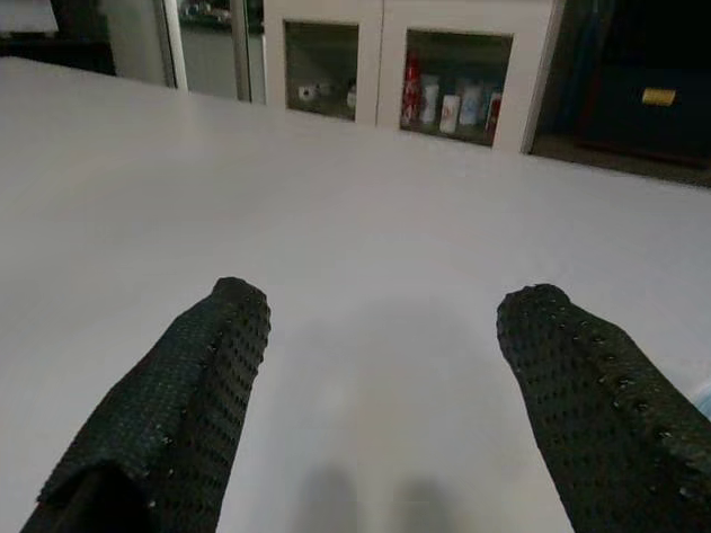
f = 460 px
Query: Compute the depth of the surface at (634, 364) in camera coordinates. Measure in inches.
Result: The depth is 2.7 in.
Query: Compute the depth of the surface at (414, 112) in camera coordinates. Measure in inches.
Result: The depth is 44.2 in.
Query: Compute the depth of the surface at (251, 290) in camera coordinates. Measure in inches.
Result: The depth is 3.8 in.
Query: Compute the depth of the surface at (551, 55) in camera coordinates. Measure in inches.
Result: The depth is 35.8 in.
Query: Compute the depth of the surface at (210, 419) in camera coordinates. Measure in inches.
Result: The depth is 2.7 in.
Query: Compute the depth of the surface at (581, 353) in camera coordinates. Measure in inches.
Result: The depth is 2.9 in.
